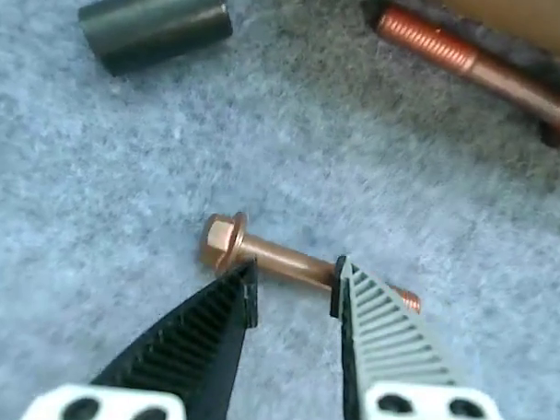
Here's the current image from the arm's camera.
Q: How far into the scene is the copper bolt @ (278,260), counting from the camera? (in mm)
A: About 124 millimeters
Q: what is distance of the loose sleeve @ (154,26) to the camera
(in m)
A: About 0.100 meters
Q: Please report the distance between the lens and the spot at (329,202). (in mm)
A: About 129 millimeters
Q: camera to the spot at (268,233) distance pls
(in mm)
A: About 129 millimeters
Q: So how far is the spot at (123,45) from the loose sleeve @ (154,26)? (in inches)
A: About 0.3 inches
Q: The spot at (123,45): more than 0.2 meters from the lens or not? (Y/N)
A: N
